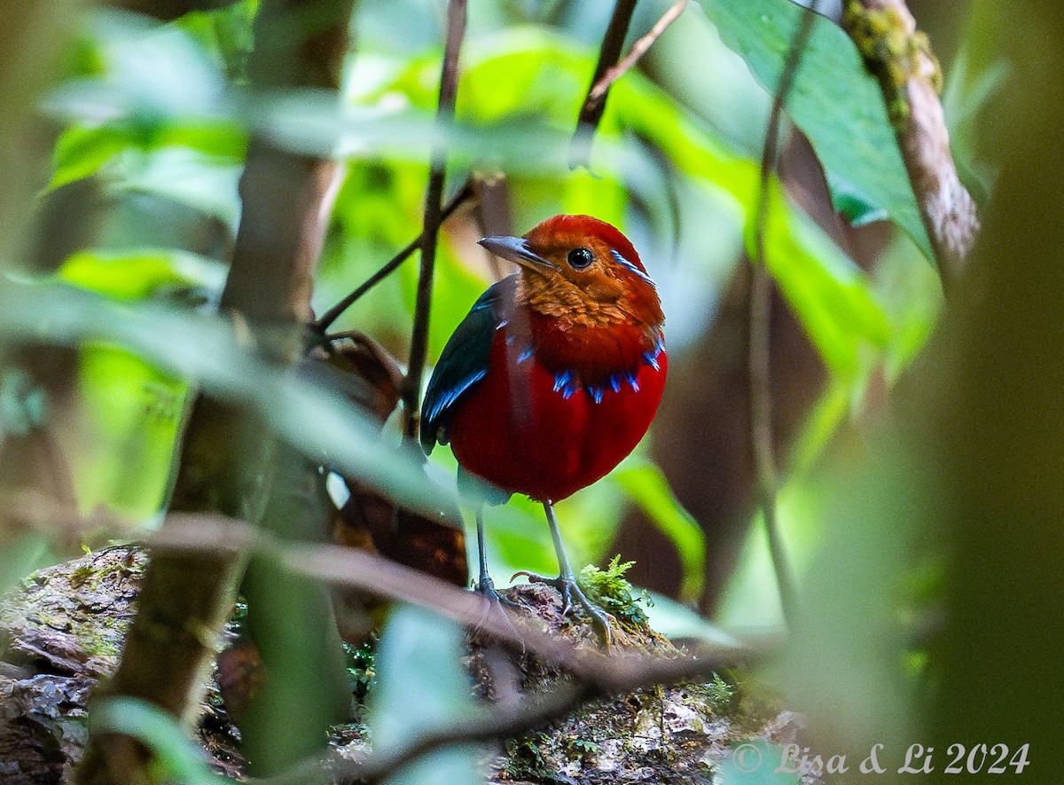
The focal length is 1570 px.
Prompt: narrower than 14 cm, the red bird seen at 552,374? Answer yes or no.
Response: yes

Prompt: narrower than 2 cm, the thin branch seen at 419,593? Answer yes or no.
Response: yes

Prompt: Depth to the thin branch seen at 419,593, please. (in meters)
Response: Estimated at 0.396 m.

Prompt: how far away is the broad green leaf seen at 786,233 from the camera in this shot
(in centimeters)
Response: I'd say 60.2 cm.

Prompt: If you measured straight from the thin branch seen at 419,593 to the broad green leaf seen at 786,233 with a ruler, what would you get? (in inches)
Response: Roughly 10.5 in.

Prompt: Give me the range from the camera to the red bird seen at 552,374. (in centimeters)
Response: The camera is 54.8 cm from the red bird seen at 552,374.

